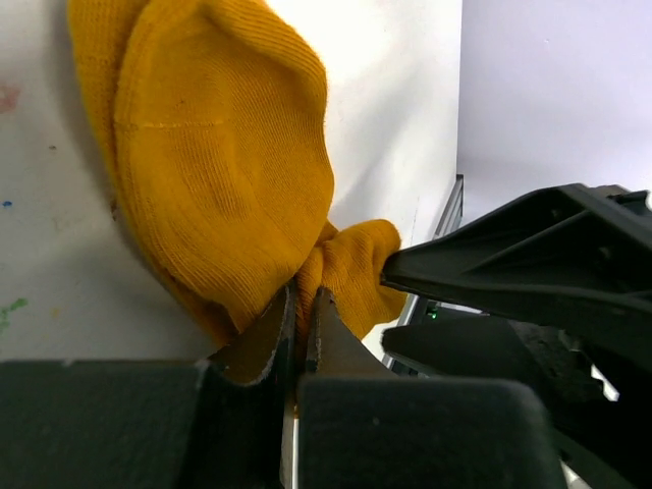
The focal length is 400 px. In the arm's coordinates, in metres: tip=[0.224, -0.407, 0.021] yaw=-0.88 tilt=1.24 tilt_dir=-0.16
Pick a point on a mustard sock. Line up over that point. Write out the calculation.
Mustard sock: pixel (205, 91)
Spot straight below the gripper: (308, 294)
Gap right in the image ≈ -0.046 m
Gap up in the image ≈ 0.065 m
Image right, in the arm's axes = (cos(yaw), sin(yaw)) = (cos(-0.88), sin(-0.88)) = (0.637, -0.771)
Image up, in the arm's axes = (-sin(yaw), cos(yaw)) = (0.771, 0.637)
Move = gap right · image right + gap up · image up = -0.046 · (0.637, -0.771) + 0.065 · (0.771, 0.637) = (0.021, 0.077) m
Target = tip + move = (0.224, -0.407) + (0.021, 0.077) = (0.245, -0.330) m
Distance to move = √(0.021² + 0.077²) = 0.080 m
Lined up before the move (within 0.02 m)? 0.080 ≥ 0.02, so no
